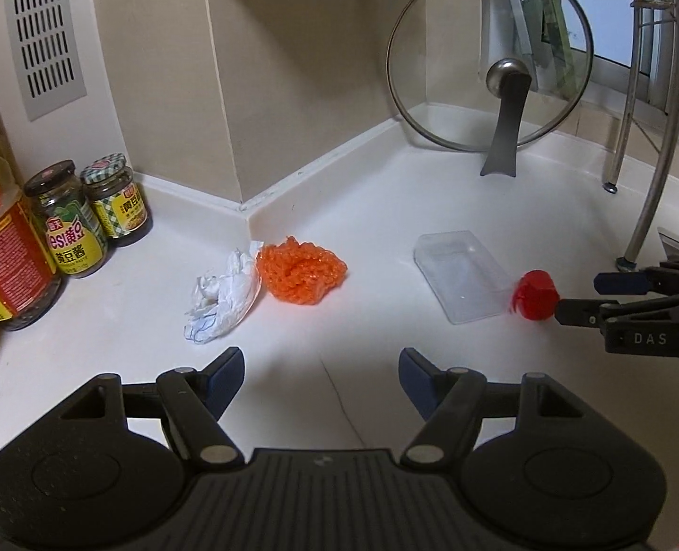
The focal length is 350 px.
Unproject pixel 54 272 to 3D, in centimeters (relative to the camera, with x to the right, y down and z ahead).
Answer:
(-31.2, -0.2, 29.6)

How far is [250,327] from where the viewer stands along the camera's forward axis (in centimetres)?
27.0

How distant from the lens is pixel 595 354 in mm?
231

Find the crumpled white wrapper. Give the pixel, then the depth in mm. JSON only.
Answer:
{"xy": [222, 297], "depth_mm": 255}

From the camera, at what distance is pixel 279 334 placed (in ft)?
0.871

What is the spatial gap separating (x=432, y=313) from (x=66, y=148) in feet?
1.438

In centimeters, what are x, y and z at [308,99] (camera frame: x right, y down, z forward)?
(-3.0, -17.6, 32.3)

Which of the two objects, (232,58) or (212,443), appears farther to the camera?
(232,58)

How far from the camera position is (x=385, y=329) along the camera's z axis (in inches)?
10.48

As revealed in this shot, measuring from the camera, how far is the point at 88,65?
0.930 feet

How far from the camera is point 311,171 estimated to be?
35.7 cm

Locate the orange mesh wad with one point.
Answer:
(300,274)

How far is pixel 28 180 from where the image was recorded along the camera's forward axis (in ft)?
0.904

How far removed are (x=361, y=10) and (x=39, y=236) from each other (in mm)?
447

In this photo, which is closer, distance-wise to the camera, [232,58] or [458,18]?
[232,58]

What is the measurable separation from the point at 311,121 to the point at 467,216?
0.203 m

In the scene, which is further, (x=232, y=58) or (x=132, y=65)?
(x=132, y=65)

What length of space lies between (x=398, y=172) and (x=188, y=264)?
0.996 ft

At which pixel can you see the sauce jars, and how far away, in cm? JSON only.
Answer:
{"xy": [90, 215], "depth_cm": 31.3}

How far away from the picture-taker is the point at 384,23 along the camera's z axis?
382 mm

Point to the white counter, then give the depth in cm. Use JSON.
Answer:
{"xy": [95, 347], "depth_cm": 25.2}
